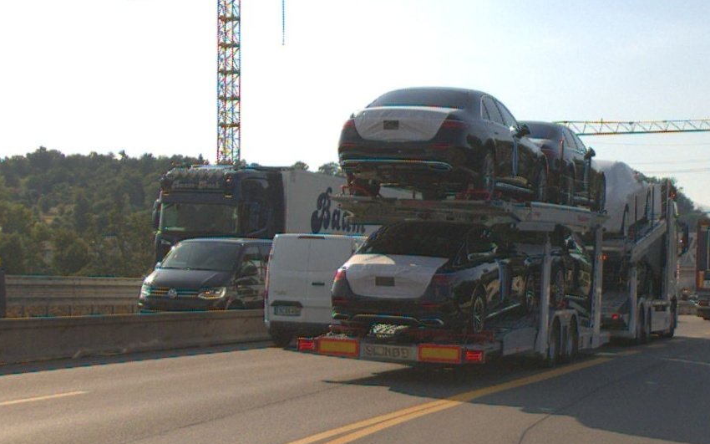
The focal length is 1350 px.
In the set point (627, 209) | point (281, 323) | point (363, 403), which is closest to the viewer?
point (363, 403)

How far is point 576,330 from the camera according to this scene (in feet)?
73.5

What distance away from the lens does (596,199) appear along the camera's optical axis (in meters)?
25.4

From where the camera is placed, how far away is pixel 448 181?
17.8 m

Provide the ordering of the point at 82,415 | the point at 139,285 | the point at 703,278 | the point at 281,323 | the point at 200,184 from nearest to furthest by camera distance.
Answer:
the point at 82,415, the point at 281,323, the point at 200,184, the point at 139,285, the point at 703,278

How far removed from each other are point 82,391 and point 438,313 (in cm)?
547

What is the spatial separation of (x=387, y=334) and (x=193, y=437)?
7428 mm

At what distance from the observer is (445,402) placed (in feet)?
48.2

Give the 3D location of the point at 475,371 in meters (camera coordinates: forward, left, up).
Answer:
(19.37, -1.74, -2.06)

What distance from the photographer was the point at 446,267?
17.0 metres

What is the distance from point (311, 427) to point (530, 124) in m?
11.9

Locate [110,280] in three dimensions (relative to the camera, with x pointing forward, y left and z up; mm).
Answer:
(38274, 6792, -1561)

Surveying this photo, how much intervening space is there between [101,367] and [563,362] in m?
7.51

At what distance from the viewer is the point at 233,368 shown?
18858mm

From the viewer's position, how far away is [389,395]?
15.5 meters

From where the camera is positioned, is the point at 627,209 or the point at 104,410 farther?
the point at 627,209

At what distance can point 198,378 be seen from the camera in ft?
56.3

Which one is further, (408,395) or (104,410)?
(408,395)

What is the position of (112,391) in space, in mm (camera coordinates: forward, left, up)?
(15347, 2713, -1811)

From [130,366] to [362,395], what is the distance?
193 inches

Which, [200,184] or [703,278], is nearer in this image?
[200,184]

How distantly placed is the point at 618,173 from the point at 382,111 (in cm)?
1279

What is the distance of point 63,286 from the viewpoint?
36164 mm
